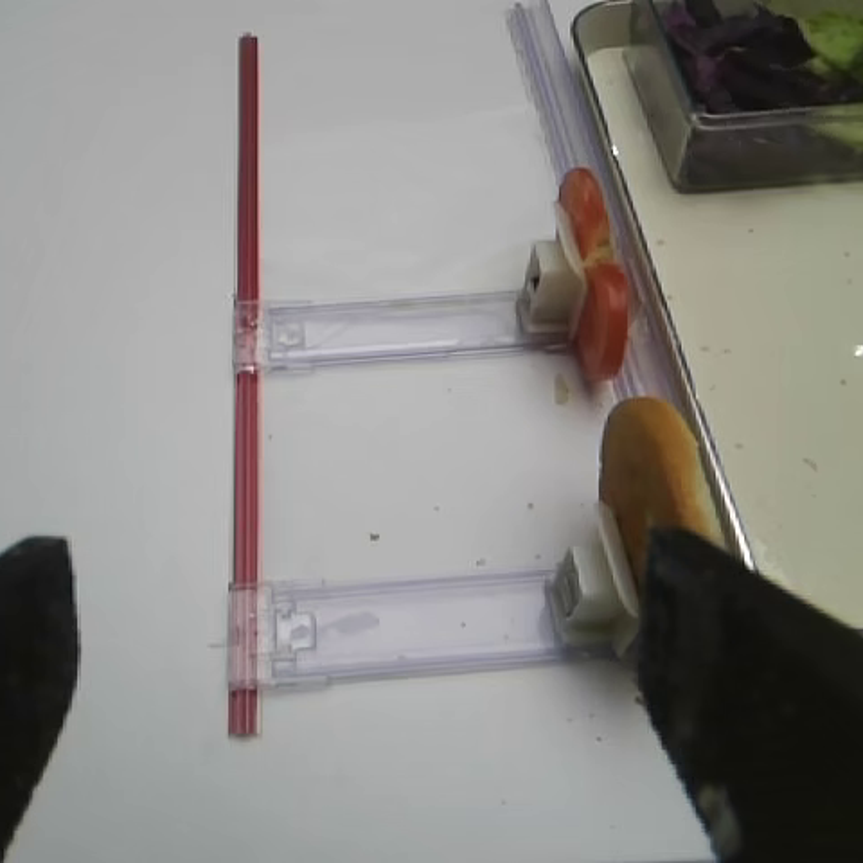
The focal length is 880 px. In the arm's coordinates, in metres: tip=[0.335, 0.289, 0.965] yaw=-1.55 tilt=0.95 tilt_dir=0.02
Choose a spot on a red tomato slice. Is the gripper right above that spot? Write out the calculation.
Red tomato slice: pixel (604, 322)
Spot straight below the gripper: (351, 817)
Offset right in the picture ≈ 0.099 m
Offset up in the picture ≈ 0.165 m
Picture right, in the arm's axes = (cos(yaw), sin(yaw)) = (cos(-1.55), sin(-1.55)) = (0.021, -1.000)
Picture up, in the arm's axes = (-sin(yaw), cos(yaw)) = (1.000, 0.021)
Move = offset right × picture right + offset up × picture up = 0.099 × (0.021, -1.000) + 0.165 × (1.000, 0.021) = (0.167, -0.096) m
New position = tip + move = (0.335, 0.289) + (0.167, -0.096) = (0.502, 0.193) m
Distance to move = √(0.167² + (-0.096)²) = 0.193 m
Lined up (within 0.02 m)? 0.193 ≥ 0.02, so no
